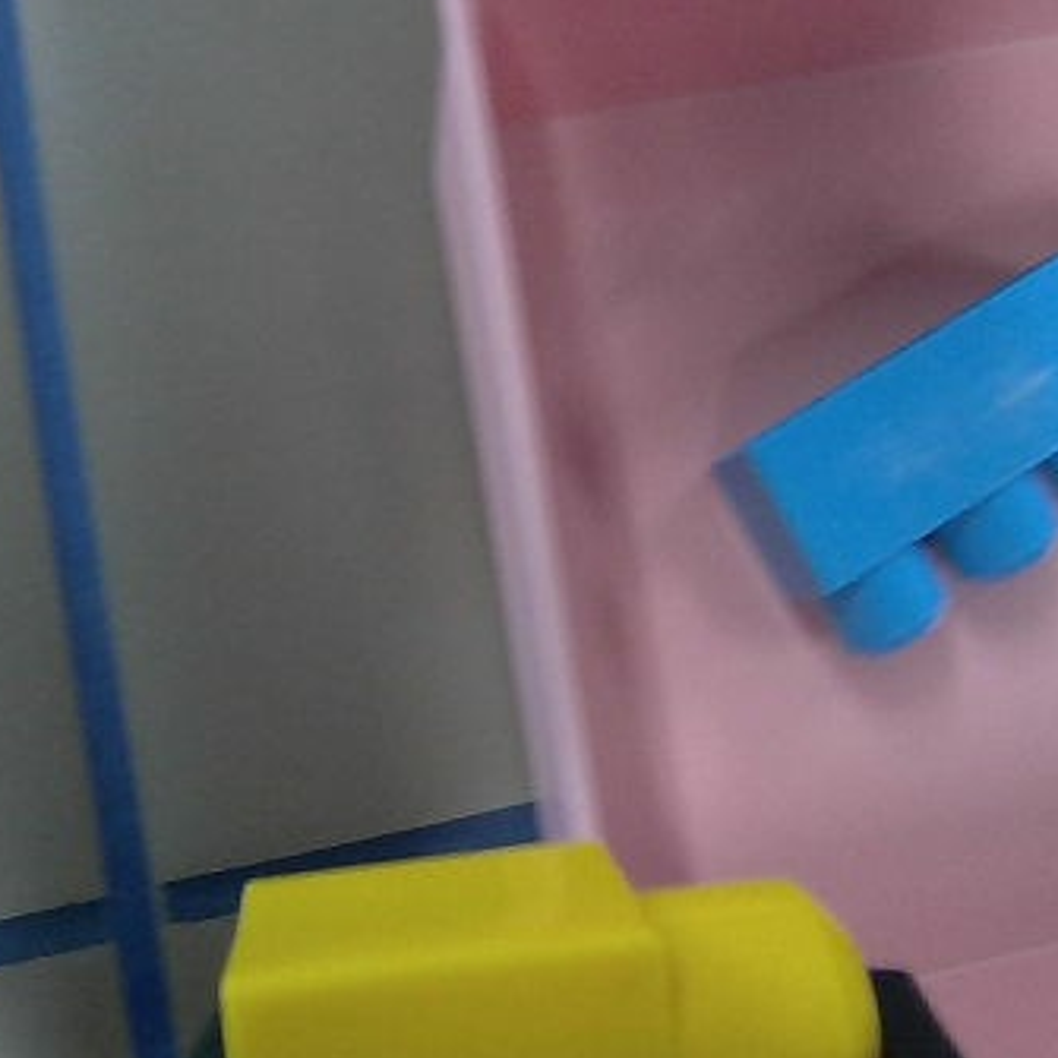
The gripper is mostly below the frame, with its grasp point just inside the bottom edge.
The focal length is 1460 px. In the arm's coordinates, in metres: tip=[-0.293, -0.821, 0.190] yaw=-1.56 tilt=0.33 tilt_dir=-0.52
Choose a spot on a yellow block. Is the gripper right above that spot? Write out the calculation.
Yellow block: pixel (497, 1056)
Going straight down, the gripper lands at: (579, 1033)
Offset right in the image ≈ -0.016 m
Offset up in the image ≈ 0.005 m
Image right, in the arm's axes = (cos(yaw), sin(yaw)) = (cos(-1.56), sin(-1.56)) = (0.011, -1.000)
Image up, in the arm's axes = (-sin(yaw), cos(yaw)) = (1.000, 0.011)
Move = offset right × image right + offset up × image up = -0.016 × (0.011, -1.000) + 0.005 × (1.000, 0.011) = (0.005, 0.016) m
Goal = tip + move = (-0.293, -0.821) + (0.005, 0.016) = (-0.288, -0.805) m
Length of the move = √(0.005² + 0.016²) = 0.017 m
Lined up (within 0.02 m)? 0.017 < 0.02, so yes
